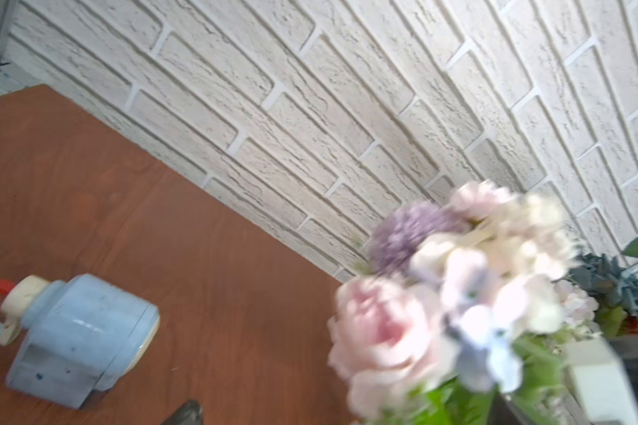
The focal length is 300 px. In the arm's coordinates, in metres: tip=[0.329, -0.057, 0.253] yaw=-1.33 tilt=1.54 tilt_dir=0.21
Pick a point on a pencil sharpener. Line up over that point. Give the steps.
Pencil sharpener: pixel (90, 325)
Spot straight below the gripper: below the image
Gap right in the image ≈ -0.090 m
Gap up in the image ≈ 0.090 m
Image right, in the arm's axes = (cos(yaw), sin(yaw)) = (cos(-1.33), sin(-1.33)) = (0.238, -0.971)
Image up, in the arm's axes = (-sin(yaw), cos(yaw)) = (0.971, 0.238)
Move = gap right × image right + gap up × image up = -0.090 × (0.238, -0.971) + 0.090 × (0.971, 0.238) = (0.066, 0.109) m
Goal = tip + move = (0.329, -0.057) + (0.066, 0.109) = (0.395, 0.052) m
Length of the move = √(0.066² + 0.109²) = 0.127 m
Lined up before the move (within 0.02 m)? 0.127 ≥ 0.02, so no
